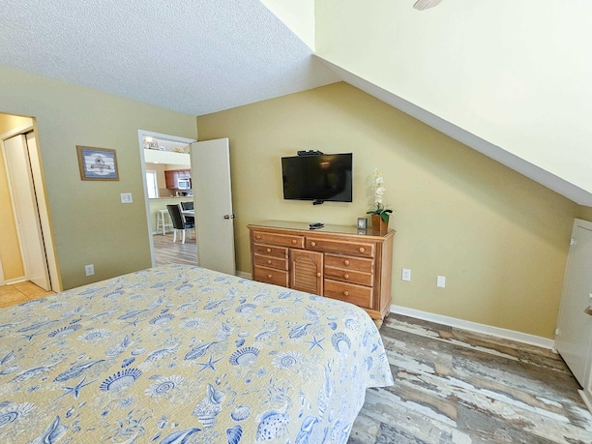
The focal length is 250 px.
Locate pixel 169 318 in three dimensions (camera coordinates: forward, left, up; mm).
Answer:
(1267, 622, -477)

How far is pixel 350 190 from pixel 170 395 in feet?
7.11

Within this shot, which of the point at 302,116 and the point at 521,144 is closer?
the point at 521,144

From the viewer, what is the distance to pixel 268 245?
277 cm

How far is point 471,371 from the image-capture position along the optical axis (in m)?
1.76

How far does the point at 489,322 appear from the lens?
2187 mm

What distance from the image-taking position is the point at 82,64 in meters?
2.20

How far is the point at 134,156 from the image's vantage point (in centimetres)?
312

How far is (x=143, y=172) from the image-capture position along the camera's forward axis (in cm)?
322

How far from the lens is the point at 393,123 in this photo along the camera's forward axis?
2376mm

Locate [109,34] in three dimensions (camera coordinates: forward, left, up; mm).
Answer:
(1771, 1288, 1301)

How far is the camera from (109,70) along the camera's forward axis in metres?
2.30

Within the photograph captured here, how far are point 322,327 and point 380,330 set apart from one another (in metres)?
1.38

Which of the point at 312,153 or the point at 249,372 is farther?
the point at 312,153

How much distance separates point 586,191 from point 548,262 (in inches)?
34.1

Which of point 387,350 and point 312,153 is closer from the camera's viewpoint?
point 387,350

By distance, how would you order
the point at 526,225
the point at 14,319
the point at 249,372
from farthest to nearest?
the point at 526,225
the point at 14,319
the point at 249,372

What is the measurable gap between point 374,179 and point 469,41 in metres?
1.24

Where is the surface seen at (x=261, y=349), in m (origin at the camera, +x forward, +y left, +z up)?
(1.02, 0.14, -0.51)

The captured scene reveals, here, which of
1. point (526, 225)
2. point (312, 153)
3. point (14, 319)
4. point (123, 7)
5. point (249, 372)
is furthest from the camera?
point (312, 153)

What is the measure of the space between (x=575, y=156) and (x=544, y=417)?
4.81 feet

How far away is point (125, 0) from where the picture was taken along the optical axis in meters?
1.46

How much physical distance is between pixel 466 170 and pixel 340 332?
6.05 feet
